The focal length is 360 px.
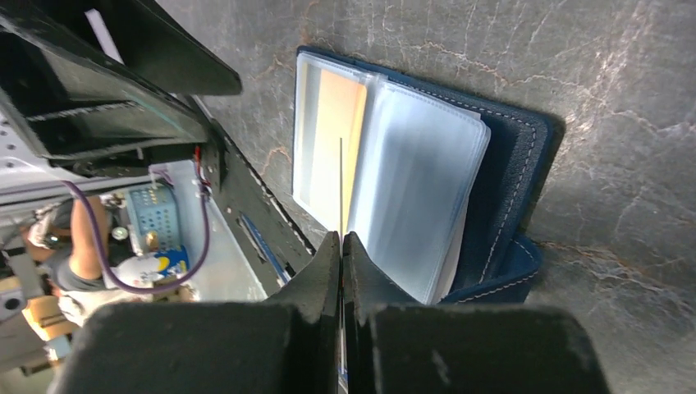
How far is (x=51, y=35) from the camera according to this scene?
15.3 cm

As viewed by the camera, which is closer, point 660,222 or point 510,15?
point 660,222

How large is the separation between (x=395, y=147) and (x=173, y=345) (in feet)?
0.426

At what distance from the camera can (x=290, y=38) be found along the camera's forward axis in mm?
230

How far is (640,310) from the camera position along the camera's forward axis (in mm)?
99

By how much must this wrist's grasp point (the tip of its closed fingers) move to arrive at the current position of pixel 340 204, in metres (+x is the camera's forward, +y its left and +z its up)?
(0.048, 0.002, 0.013)

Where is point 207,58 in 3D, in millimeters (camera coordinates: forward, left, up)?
(216, 85, 85)

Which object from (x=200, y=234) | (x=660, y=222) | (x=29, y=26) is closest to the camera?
(x=660, y=222)

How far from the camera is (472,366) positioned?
0.031 meters

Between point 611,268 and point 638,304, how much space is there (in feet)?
0.037

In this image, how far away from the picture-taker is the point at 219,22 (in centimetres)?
33.6

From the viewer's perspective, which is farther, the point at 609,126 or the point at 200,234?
the point at 200,234

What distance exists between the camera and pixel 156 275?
746 mm

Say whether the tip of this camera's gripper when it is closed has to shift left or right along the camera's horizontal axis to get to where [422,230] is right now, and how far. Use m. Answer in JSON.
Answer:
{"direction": "right", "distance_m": 0.032}

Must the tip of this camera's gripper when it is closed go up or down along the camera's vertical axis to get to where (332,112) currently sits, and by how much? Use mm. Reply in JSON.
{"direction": "up", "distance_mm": 61}

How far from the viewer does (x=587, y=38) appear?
97 millimetres

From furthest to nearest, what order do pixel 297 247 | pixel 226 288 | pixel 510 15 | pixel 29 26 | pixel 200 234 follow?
pixel 200 234
pixel 226 288
pixel 297 247
pixel 29 26
pixel 510 15

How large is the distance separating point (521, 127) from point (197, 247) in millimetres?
666

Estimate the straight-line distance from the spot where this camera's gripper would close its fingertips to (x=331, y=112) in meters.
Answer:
0.071

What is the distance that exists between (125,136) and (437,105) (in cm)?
16.5

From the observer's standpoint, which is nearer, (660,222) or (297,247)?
(660,222)

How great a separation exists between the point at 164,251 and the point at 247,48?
24.60 inches

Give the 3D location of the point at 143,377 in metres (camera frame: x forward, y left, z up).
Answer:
(0.030, 0.018, -0.015)

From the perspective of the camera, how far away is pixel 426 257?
144 millimetres

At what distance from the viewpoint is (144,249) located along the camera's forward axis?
0.781 m

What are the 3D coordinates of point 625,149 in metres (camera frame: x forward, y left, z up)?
(0.094, -0.075, 0.013)

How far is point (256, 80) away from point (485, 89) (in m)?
0.214
